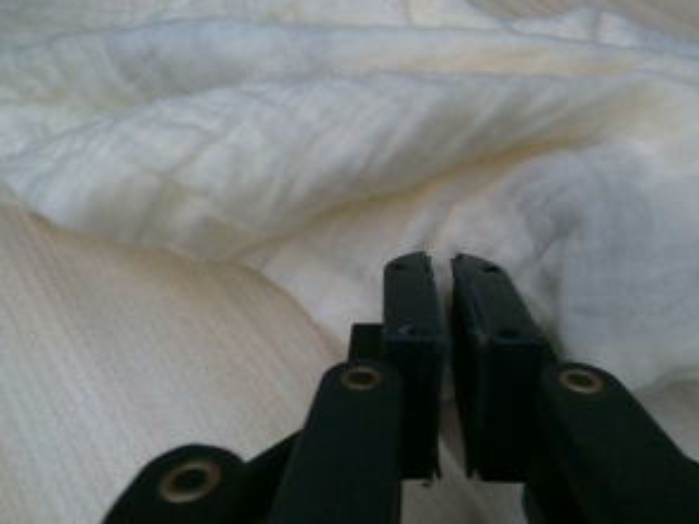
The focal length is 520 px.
When the spot at pixel [411, 122] and the spot at pixel [145, 311] are compared by distance to the camera, the closer is the spot at pixel [411, 122].
Relative to the camera, the spot at pixel [171, 309] sits at a depth of 12.5 cm.
Measured from the camera, the spot at pixel [588, 243] is 9.5 cm away.
The segment joining the spot at pixel [34, 164] and the spot at pixel [171, 309] has a length of 4.2 cm.
Measured from the camera, the spot at pixel [595, 409] is 6.0 cm away.
The real-world distance between the spot at pixel [595, 409] and the spot at pixel [145, 311] is approximately 10.2 cm.
The spot at pixel [34, 164] lies at roughly 11.2 cm from the camera.
